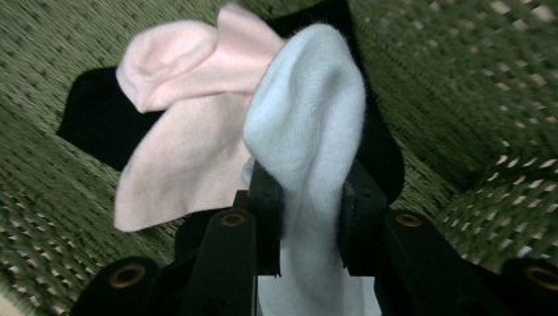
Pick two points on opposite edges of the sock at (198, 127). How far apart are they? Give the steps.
Real size: about 12.5 cm
Edges: (197, 210), (200, 23)
Apparent size = sqrt((200 - 197)^2 + (210 - 23)^2) = 187 px
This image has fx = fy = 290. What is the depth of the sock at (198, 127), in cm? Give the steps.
Distance from the camera = focal length * real size / apparent size = 290 * 12.5 / 187 = 19.4 cm
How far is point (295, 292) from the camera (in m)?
0.082
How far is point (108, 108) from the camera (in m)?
0.196
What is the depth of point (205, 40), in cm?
18.8
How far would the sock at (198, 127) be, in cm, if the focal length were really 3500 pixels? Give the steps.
Distance from the camera = focal length * real size / apparent size = 3500 * 12.5 / 187 = 234.0 cm
